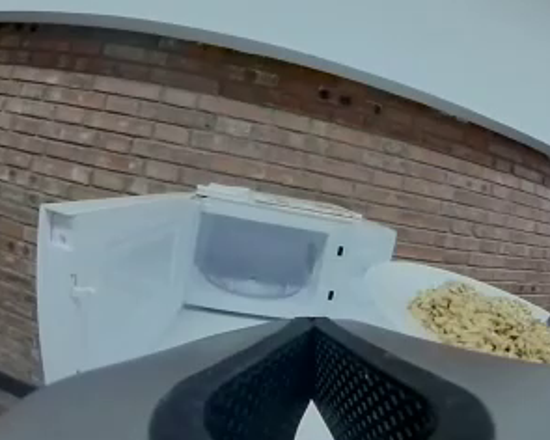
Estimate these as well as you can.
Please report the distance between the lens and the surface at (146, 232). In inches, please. around 15.5 inches
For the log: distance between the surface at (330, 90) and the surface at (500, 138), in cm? around 77.4 centimetres
